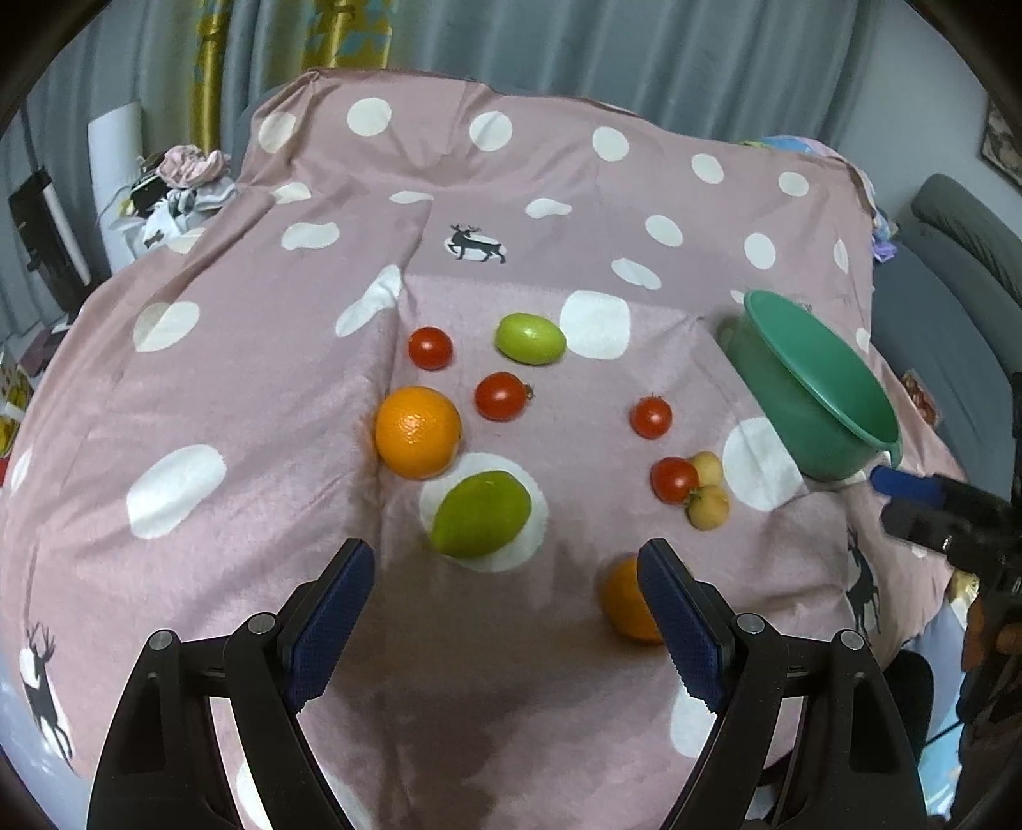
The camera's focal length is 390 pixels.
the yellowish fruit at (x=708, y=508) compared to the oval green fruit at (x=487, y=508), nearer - The oval green fruit.
